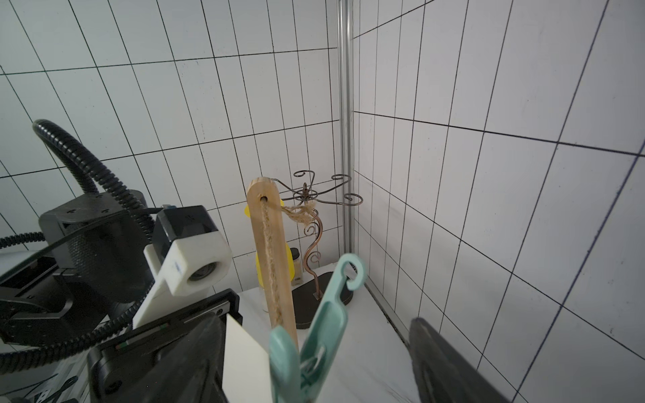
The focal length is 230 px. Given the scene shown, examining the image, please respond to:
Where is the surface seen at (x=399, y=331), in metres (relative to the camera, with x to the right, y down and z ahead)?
(0.215, 0.303, 0.564)

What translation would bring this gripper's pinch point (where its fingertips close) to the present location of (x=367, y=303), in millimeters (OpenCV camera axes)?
(149, 213, 532)

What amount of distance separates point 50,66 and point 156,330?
0.573 meters

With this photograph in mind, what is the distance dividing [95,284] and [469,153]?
0.448 m

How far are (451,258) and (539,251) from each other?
0.449ft

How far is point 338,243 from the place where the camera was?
2.648 ft

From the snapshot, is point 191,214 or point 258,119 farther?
point 258,119

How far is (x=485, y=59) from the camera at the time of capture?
276 millimetres

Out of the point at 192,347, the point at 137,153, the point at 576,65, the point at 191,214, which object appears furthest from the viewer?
the point at 137,153

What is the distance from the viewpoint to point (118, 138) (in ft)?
1.646

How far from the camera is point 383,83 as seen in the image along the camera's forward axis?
18.77 inches

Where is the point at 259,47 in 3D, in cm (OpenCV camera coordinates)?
(-12.6, -33.7, 52.9)

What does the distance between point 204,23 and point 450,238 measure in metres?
0.629

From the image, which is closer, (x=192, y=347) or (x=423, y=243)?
(x=192, y=347)

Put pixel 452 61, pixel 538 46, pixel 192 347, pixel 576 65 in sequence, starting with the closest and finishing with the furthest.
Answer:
pixel 192 347, pixel 576 65, pixel 538 46, pixel 452 61

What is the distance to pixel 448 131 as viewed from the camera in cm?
34.7

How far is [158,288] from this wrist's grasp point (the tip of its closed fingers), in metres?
0.111

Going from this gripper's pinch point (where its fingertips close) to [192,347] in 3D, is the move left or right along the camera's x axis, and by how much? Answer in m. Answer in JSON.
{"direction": "left", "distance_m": 0.040}

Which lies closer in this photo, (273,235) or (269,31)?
(273,235)

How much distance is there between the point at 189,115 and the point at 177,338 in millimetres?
503

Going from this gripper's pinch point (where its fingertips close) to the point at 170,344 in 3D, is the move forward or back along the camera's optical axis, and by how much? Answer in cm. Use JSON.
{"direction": "forward", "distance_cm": 6.0}

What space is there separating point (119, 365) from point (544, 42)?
1.405 ft

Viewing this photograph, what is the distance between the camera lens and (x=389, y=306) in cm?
63.1

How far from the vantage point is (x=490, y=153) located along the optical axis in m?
0.292

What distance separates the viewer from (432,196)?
0.404m

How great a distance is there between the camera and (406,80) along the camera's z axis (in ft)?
1.355

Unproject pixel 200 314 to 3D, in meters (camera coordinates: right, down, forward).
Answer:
(-0.092, 0.086, 0.184)
